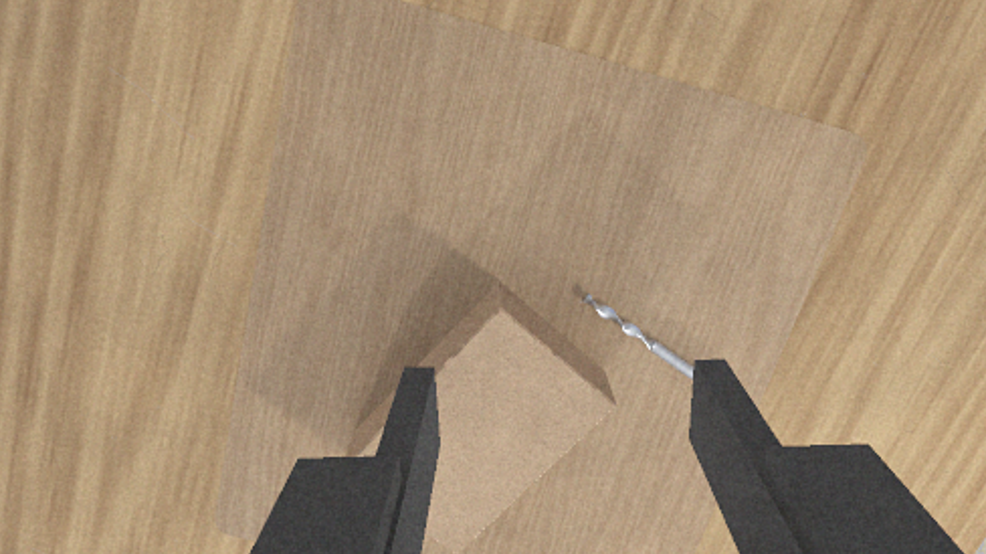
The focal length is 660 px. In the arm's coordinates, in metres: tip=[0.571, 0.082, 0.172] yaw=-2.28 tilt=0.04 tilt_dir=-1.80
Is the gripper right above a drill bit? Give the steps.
Drill bit: pixel (639, 334)
Where the gripper would land: (532, 250)
Error right in the picture ≈ 0.046 m
Error up in the picture ≈ -0.038 m
Picture right, in the arm's axes = (cos(yaw), sin(yaw)) = (cos(-2.28), sin(-2.28)) = (-0.651, -0.759)
Picture up, in the arm's axes = (-sin(yaw), cos(yaw)) = (0.759, -0.651)
Move = error right × picture right + error up × picture up = 0.046 × (-0.651, -0.759) + (-0.038) × (0.759, -0.651) = (-0.059, -0.010) m
Target = tip + move = (0.571, 0.082) + (-0.059, -0.010) = (0.512, 0.072) m
Distance to move = √((-0.059)² + (-0.010)²) = 0.060 m
Lined up (within 0.02 m)? 0.060 ≥ 0.02, so no
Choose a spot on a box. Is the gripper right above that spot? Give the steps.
Box: pixel (498, 411)
Where the gripper would land: (532, 250)
Error right in the picture ≈ -0.016 m
Error up in the picture ≈ -0.057 m
Picture right, in the arm's axes = (cos(yaw), sin(yaw)) = (cos(-2.28), sin(-2.28)) = (-0.651, -0.759)
Picture up, in the arm's axes = (-sin(yaw), cos(yaw)) = (0.759, -0.651)
Move = error right × picture right + error up × picture up = -0.016 × (-0.651, -0.759) + (-0.057) × (0.759, -0.651) = (-0.033, 0.049) m
Target = tip + move = (0.571, 0.082) + (-0.033, 0.049) = (0.538, 0.131) m
Distance to move = √((-0.033)² + 0.049²) = 0.059 m
Lined up (within 0.02 m)? 0.059 ≥ 0.02, so no
